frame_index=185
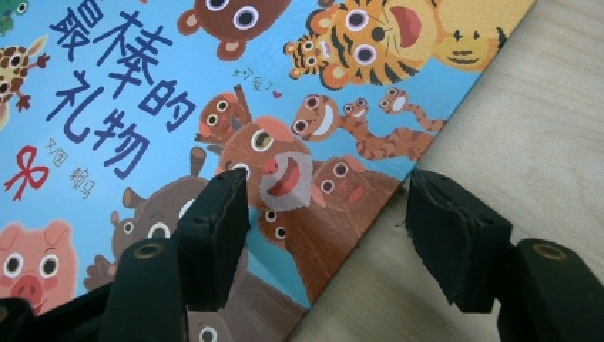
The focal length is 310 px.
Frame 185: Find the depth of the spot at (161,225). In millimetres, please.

approx. 118 millimetres

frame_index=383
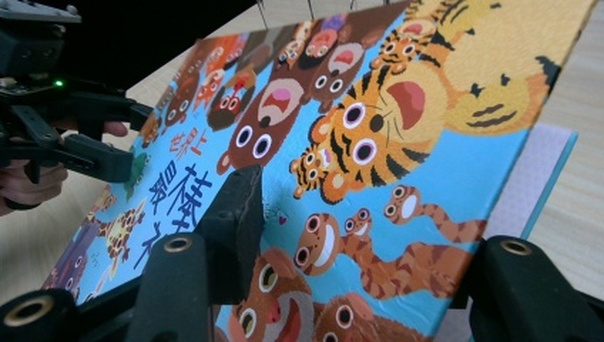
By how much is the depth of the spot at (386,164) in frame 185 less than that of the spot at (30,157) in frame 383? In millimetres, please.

99 millimetres

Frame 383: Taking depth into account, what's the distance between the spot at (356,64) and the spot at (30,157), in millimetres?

approx. 204 millimetres

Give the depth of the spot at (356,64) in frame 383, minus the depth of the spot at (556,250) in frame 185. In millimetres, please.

46 millimetres

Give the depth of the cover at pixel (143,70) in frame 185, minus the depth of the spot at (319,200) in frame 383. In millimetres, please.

43 millimetres

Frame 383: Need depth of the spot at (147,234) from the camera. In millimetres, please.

approx. 178 millimetres

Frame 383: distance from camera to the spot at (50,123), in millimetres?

approx. 242 millimetres

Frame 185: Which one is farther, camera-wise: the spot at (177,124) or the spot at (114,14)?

the spot at (114,14)

